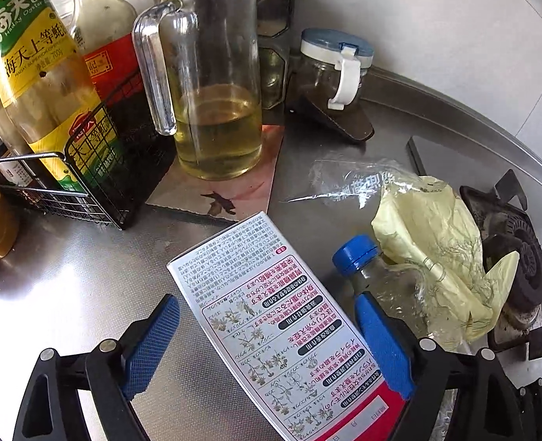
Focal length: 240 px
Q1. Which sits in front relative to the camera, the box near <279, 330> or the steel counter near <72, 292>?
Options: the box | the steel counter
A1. the box

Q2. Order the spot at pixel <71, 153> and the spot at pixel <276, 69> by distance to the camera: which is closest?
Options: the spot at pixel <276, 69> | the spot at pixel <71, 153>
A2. the spot at pixel <71, 153>

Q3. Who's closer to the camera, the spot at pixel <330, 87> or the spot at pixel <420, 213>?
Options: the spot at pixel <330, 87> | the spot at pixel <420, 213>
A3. the spot at pixel <420, 213>

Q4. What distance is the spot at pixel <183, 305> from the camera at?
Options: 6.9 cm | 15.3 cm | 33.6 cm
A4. 15.3 cm

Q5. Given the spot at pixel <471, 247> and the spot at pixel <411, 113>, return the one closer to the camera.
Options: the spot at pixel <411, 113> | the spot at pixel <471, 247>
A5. the spot at pixel <471, 247>

